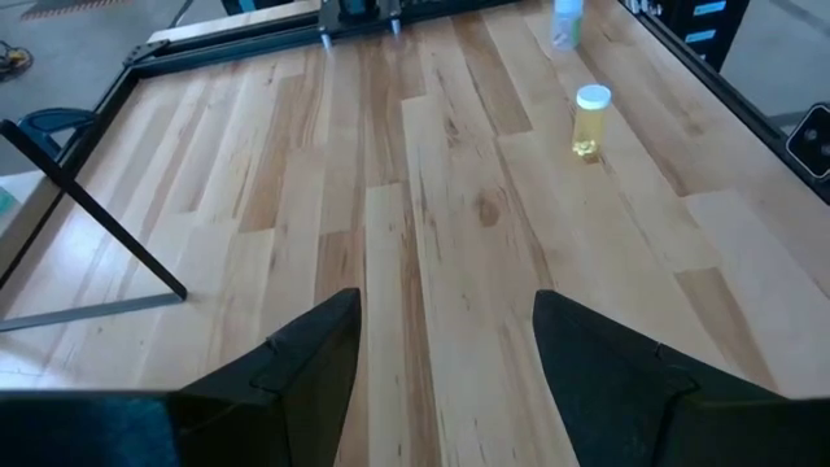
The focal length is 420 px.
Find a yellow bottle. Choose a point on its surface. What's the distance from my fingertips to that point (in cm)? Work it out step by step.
Where the fingertips would meet: at (456, 310), depth ~ 11.0 cm
Yellow bottle: at (592, 95), depth ~ 35.2 cm
Ahead = object depth - fingertip depth = 35.2 - 11.0 = 24.2 cm
Right of the fingertips ~ 13.7 cm
Down from the fingertips ~ -13.9 cm
Total distance = sqrt(ahead**2 + right**2 + down**2) = sqrt(24.2**2 + 13.7**2 + (-13.9)**2) = 31.1 cm
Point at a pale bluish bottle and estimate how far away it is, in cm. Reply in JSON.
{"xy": [566, 21], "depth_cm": 49.1}
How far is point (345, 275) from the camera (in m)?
0.351
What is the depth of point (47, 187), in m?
0.249
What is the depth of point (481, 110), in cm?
46.5
